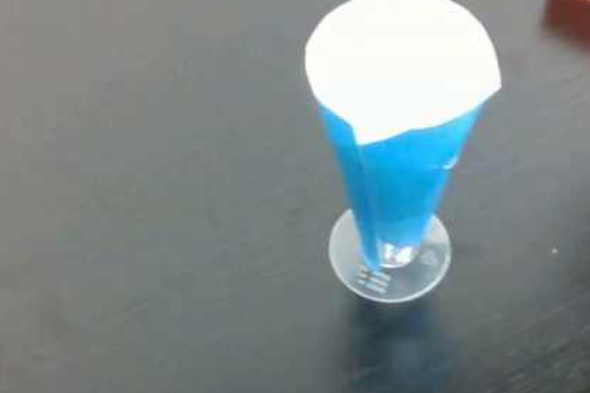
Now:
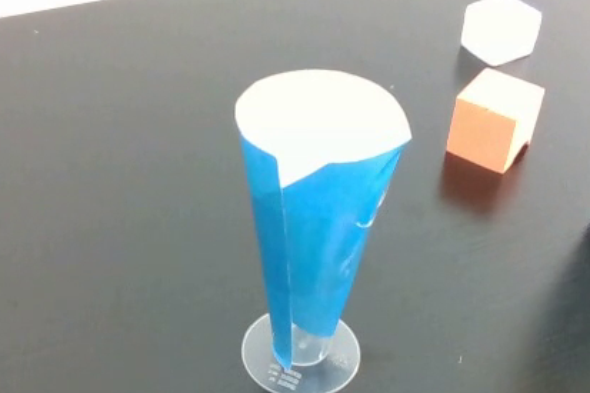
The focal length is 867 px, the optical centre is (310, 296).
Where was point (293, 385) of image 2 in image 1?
[382, 287]
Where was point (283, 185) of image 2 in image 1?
[361, 143]
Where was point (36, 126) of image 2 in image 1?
out of view
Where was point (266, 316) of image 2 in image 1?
[354, 209]
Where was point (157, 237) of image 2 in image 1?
[240, 119]
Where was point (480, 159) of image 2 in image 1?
out of view
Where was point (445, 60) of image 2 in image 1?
out of view
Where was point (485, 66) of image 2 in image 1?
out of view
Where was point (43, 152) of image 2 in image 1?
[117, 18]
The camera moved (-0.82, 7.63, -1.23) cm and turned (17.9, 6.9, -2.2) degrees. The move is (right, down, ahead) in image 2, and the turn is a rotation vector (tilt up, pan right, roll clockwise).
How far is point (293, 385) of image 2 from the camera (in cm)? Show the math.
Match in image 1: (382, 287)
Lens distortion: small
Corrected for the turn = (382, 287) rotated by (-17.9, -6.9, 2.2) degrees = (272, 567)
Shift in y = 567 − 385 = 182 px
Pixels from centre = 567 − 296 = 271 px
Depth = (focal length × move down − pixels from centre × move ahead) / shift = (867 × 7.63 − 271 × (-1.23)) / 182 = (6615.21 − (-333.33)) / 182 = 6948.54 / 182 = 38.2 cm
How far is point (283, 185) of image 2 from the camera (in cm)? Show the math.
Match in image 1: (361, 143)
Lens distortion: small
Corrected for the turn = (361, 143) rotated by (-17.9, -6.9, 2.2) degrees = (256, 416)
Shift in y = 416 − 185 = 231 px
Pixels from centre = 416 − 296 = 120 px
Depth = (focal length × move down − pixels from centre × move ahead) / shift = (867 × 7.63 − 120 × (-1.23)) / 231 = (6615.21 − (-147.6)) / 231 = 6762.81 / 231 = 29.3 cm
